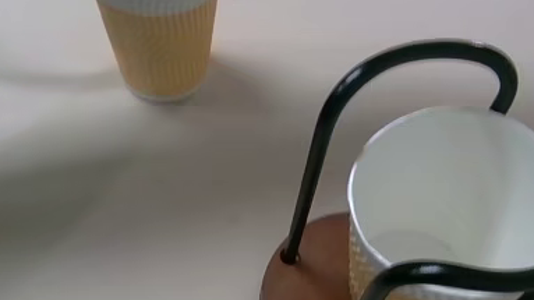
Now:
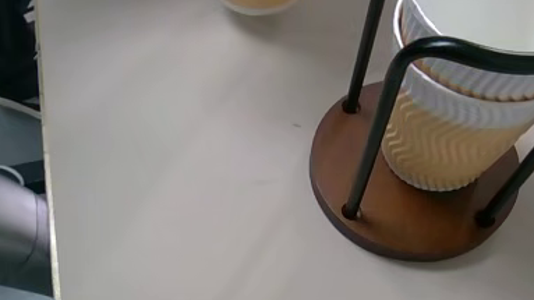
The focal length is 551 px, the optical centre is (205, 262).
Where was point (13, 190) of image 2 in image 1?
out of view
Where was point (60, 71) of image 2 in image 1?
out of view
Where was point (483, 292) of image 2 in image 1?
out of view
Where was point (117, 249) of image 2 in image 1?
out of view
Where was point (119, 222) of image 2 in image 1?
out of view
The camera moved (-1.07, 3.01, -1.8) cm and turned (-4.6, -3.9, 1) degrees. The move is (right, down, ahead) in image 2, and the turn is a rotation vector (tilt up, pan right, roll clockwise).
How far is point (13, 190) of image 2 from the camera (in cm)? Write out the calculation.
Same point in image 1: out of view, so can't triangulate
Depth by eye ≈ 46.6 cm
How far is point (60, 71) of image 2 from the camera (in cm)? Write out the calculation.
Same point in image 1: out of view, so can't triangulate
Depth by eye ≈ 32.3 cm
